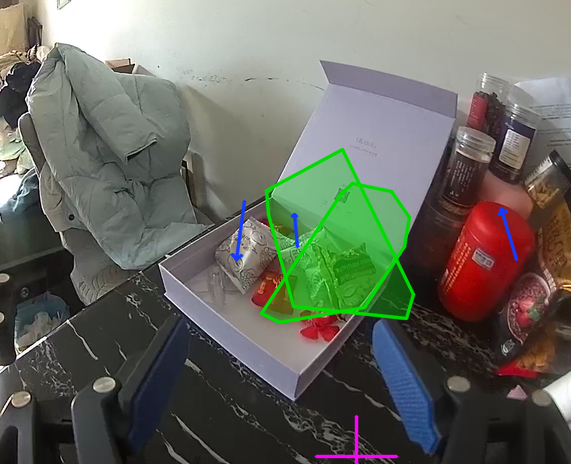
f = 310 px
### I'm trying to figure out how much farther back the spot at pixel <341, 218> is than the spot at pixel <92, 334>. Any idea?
4.5 inches.

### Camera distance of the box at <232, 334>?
12.4 inches.

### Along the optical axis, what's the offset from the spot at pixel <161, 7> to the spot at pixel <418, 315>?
-14.8 inches.

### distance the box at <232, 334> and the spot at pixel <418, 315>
10.2 inches.

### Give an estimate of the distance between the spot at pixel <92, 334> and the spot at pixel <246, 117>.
25.6 inches.

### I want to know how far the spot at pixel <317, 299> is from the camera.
15.5 inches.

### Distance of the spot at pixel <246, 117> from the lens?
31.3 inches.

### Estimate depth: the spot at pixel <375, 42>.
19.7 inches.

